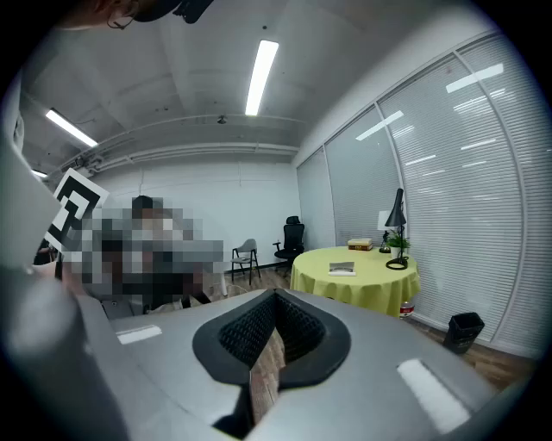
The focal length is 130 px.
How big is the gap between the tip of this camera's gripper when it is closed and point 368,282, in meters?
0.72

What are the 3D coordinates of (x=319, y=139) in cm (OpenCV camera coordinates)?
(80.5, -154.9, 215.3)

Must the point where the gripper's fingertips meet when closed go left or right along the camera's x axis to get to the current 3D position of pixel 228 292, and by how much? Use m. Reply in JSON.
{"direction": "left", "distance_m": 0.790}

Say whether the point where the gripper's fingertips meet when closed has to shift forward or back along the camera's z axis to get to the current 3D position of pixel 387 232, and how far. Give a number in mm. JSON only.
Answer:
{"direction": "forward", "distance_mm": 894}

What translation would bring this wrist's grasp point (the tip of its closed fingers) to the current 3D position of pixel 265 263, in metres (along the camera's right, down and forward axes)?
(-0.264, 0.955, 2.862)

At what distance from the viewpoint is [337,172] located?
1.86 metres

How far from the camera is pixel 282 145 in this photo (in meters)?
2.79

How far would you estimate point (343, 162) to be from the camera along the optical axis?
172.3 centimetres

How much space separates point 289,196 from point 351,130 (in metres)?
2.01

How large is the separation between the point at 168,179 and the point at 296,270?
3.35 meters

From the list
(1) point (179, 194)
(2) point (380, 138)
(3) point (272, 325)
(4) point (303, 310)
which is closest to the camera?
(4) point (303, 310)

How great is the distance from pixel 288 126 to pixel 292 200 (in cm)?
188.6

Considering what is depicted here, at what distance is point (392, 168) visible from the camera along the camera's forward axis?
105.2 centimetres

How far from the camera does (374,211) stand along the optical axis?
1336 millimetres

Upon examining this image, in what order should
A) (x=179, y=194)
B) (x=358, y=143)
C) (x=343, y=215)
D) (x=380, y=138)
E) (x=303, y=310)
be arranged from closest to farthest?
(x=303, y=310), (x=380, y=138), (x=358, y=143), (x=343, y=215), (x=179, y=194)

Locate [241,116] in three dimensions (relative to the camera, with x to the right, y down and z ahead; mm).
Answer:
(-781, -2295, 2356)

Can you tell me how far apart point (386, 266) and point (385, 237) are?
0.45 m

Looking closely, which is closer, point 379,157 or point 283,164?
point 379,157

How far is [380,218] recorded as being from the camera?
1024mm

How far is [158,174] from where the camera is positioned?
238.1cm

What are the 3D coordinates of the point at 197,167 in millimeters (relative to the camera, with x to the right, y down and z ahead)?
(-1872, -1265, 2663)

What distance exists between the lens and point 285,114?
262.9cm

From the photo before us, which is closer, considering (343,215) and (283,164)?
(343,215)

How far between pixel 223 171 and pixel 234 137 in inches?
34.08

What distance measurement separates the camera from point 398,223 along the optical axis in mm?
637

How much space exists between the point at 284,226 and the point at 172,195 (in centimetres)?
271.0

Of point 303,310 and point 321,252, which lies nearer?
point 303,310
